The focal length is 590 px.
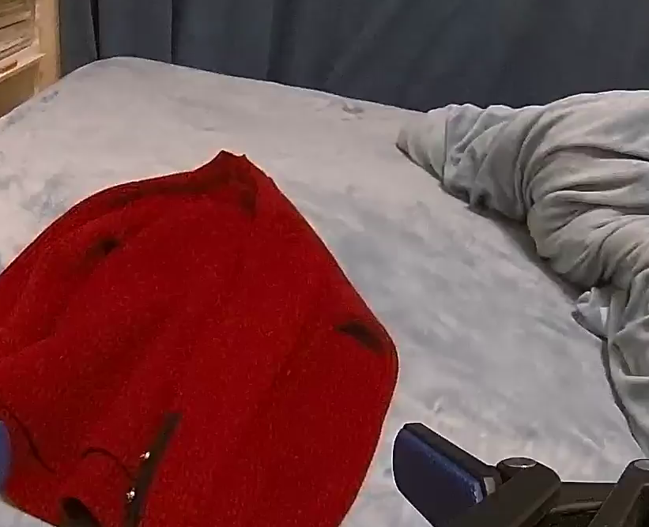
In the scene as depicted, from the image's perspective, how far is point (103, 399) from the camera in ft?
1.53

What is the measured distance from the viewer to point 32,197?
750mm

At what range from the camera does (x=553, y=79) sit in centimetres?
153.1

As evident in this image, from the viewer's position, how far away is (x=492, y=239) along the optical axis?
0.97m

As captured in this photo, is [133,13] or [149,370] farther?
[133,13]

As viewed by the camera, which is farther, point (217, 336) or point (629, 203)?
point (629, 203)

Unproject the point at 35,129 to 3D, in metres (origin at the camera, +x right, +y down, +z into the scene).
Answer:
(-0.529, -0.259, 0.992)

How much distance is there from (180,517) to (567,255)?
69.4cm

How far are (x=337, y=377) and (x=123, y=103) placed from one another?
3.022 ft

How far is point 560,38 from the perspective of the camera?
1481mm

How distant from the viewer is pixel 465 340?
692 mm

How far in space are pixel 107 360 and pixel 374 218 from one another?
54.4 cm

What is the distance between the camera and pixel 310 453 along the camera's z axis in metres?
0.48

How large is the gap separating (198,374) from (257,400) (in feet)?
0.19

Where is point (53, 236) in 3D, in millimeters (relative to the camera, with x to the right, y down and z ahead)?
(-315, -34, 643)

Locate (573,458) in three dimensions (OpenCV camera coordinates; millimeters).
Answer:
(261, 191, 546)

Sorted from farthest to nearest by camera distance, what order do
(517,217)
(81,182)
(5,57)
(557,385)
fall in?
(5,57)
(517,217)
(81,182)
(557,385)

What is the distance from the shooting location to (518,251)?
3.134ft

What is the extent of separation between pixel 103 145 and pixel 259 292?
531 mm

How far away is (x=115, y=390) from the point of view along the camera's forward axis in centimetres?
47.8

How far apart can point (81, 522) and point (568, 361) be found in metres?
0.59

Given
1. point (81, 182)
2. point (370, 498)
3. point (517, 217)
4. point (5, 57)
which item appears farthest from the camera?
point (5, 57)

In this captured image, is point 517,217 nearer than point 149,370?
No
